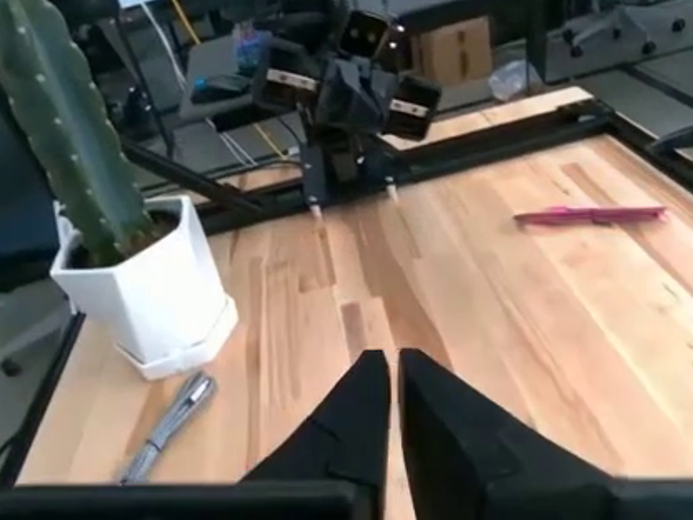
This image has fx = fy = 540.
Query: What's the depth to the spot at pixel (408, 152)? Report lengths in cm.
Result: Depth: 82.1 centimetres.
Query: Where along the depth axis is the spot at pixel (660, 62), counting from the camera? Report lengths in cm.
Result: I'd estimate 312.5 centimetres.
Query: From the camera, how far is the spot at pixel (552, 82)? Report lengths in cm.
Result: That's 325.3 centimetres.
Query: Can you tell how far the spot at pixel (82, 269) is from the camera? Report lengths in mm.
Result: Maybe 521 millimetres.
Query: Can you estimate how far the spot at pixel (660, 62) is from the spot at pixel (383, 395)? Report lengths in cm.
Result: I get 372.6 centimetres.
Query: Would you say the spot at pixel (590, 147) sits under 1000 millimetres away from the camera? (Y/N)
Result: Y
